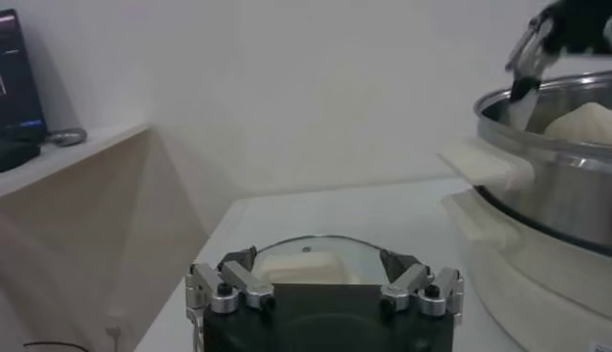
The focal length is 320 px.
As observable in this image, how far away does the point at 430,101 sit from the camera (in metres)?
0.610

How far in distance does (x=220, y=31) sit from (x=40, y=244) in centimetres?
78.6

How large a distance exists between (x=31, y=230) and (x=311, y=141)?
0.819m

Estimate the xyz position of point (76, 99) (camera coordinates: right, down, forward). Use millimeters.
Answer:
(-526, -176, 708)

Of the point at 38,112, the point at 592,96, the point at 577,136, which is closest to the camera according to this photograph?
the point at 577,136

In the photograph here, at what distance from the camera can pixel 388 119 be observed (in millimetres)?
632

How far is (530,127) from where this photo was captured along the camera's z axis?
0.368 meters

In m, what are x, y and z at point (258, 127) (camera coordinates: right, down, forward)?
(-0.105, -0.107, 0.675)

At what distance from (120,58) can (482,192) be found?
0.722 m

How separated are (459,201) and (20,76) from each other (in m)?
0.869

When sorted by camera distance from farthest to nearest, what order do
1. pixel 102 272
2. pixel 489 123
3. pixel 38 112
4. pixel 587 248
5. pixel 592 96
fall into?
pixel 102 272
pixel 38 112
pixel 592 96
pixel 489 123
pixel 587 248

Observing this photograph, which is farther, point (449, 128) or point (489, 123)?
point (449, 128)

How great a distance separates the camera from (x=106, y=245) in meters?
0.842

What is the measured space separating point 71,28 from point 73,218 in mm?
471

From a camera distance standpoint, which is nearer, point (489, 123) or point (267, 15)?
point (489, 123)

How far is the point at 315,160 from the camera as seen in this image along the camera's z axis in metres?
0.683

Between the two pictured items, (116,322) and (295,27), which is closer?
(295,27)

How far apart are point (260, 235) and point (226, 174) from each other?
0.719 ft

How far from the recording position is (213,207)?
0.759 meters

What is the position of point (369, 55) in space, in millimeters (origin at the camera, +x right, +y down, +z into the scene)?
(118, -232, 595)

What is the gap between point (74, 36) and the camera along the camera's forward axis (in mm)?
658

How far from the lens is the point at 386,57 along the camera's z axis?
59.2 cm

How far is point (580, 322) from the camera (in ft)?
0.783
